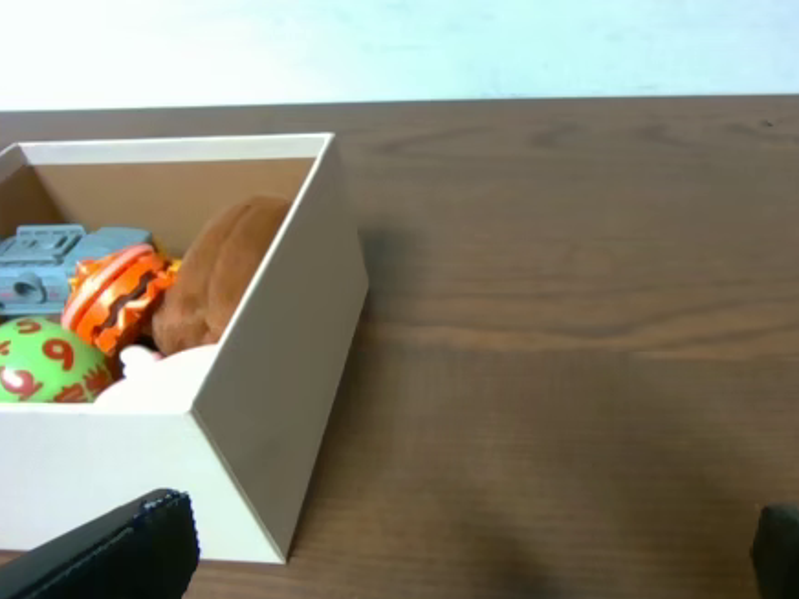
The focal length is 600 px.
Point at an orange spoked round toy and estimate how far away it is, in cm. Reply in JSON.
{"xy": [121, 283], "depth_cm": 27.0}
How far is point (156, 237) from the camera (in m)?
0.364
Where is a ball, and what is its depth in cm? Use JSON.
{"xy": [28, 365], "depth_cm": 26.5}
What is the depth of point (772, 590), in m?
0.090
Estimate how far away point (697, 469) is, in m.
0.269
